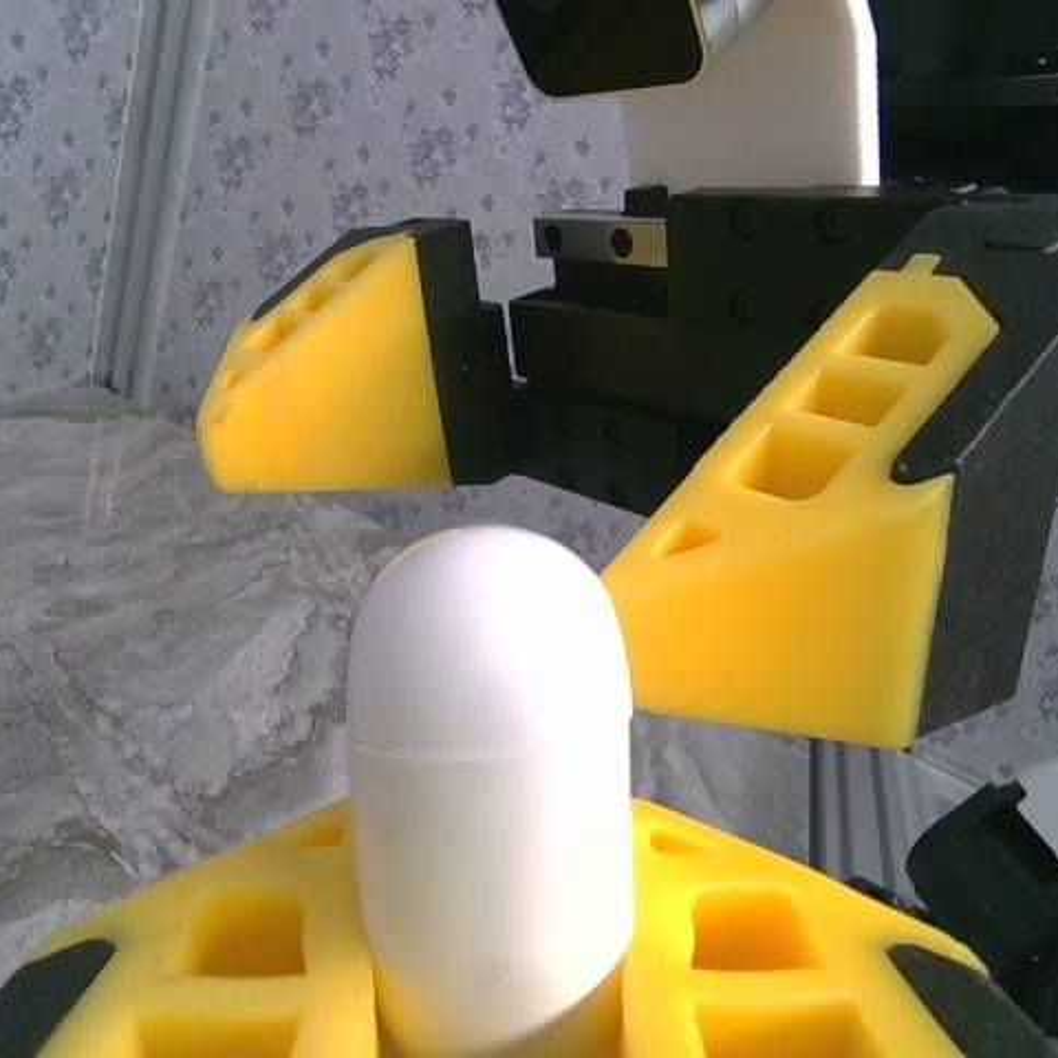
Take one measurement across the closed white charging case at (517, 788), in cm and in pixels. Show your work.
Actual size ≈ 2.0 cm
Endpoints: (352, 790), (629, 787)
Apparent size = √((629 − 352)² + (790 − 787)²) = 277 px
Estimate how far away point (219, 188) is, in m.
0.765
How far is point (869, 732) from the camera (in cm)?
9.6
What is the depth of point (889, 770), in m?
0.663
